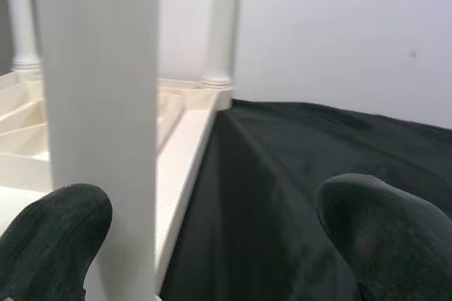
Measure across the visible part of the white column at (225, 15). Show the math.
Physical span ≈ 3.7 cm
Endpoints: (211, 14), (237, 17)
Span in pixels = sqrt((237 - 211)^2 + (17 - 14)^2) = 26 px
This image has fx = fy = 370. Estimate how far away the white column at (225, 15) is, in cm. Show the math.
Distance from the camera = focal length * physical span / span in pixels = 370 * 3.7 / 26 = 52.7 cm
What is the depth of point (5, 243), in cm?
6.6
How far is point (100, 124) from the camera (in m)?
0.107
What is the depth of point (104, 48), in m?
0.102
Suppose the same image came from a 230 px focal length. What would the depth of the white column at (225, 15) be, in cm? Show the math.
Distance from the camera = focal length * physical span / span in pixels = 230 * 3.7 / 26 = 32.7 cm
